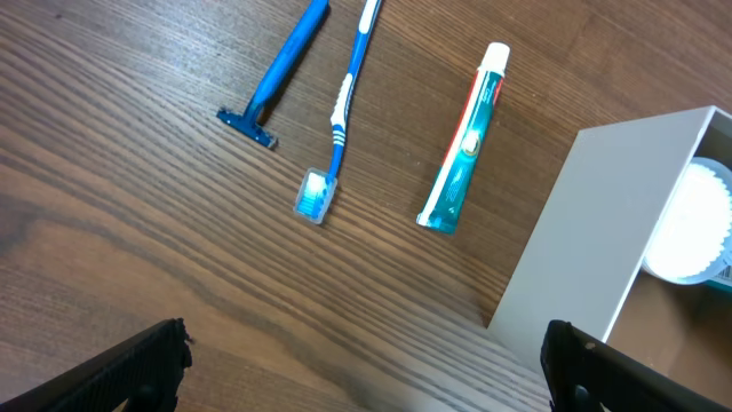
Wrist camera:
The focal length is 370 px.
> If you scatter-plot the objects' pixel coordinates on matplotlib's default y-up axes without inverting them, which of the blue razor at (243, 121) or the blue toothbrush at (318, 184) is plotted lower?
the blue razor
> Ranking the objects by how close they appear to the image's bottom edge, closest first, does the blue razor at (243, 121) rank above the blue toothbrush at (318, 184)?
no
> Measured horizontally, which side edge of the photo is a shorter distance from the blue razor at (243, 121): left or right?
left
